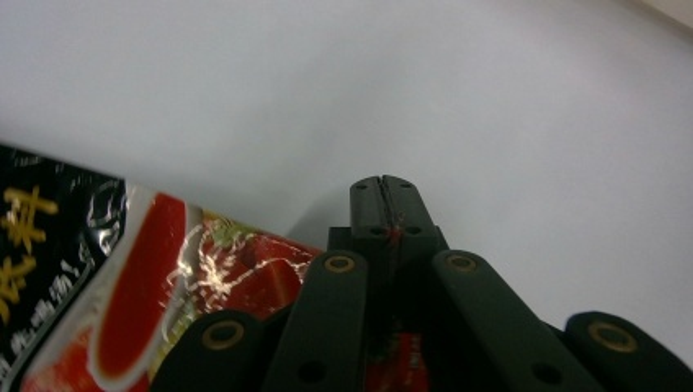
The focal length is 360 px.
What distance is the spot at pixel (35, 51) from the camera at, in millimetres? 147 mm from the camera.
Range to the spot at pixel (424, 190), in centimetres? It's roughly 12.9 cm from the lens.
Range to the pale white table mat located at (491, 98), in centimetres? Close to 13.9 cm.
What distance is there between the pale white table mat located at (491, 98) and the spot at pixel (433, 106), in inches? Around 0.9 in.
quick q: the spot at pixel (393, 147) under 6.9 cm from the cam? No
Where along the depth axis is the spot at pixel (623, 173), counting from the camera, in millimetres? The spot at pixel (623, 173) sits about 130 mm away.
